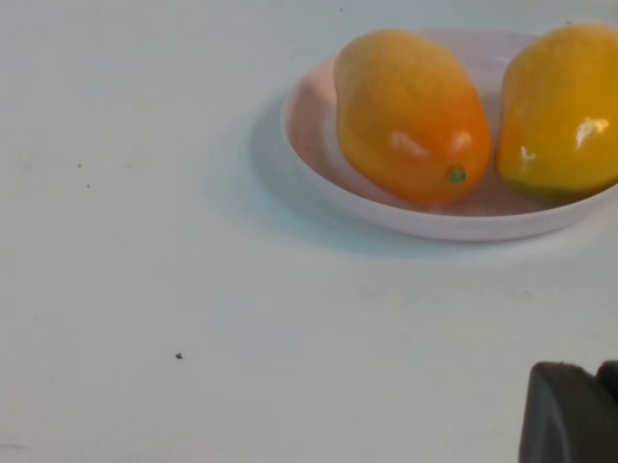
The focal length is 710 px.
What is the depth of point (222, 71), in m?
0.46
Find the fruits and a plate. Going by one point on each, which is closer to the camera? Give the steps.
Fruits: pixel (409, 114), depth ≈ 30.1 cm
Plate: pixel (313, 124), depth ≈ 38.3 cm
Compare the depths: 30.1 < 38.3
Answer: fruits
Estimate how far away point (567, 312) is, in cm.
28.8
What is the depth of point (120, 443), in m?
0.26
